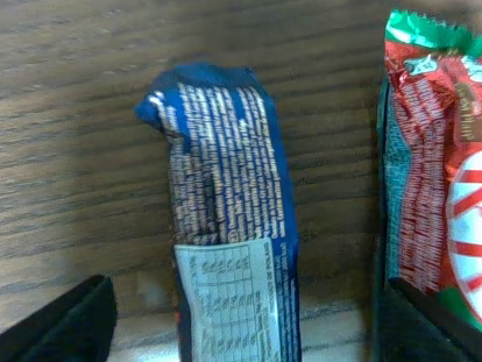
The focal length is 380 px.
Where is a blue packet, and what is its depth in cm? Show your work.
Position in the image: (207, 104)
Opposite edges: (173, 230), (293, 208)
Size in pixels = sqrt((293 - 173)**2 + (230 - 208)**2) = 122 px
Actual size ~ 2.7 cm
Distance from the camera = focal length * actual size / size in pixels = 380 * 2.7 / 122 = 8.4 cm
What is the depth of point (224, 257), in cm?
8.1
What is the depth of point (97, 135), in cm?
10.8
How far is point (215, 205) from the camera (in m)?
0.082
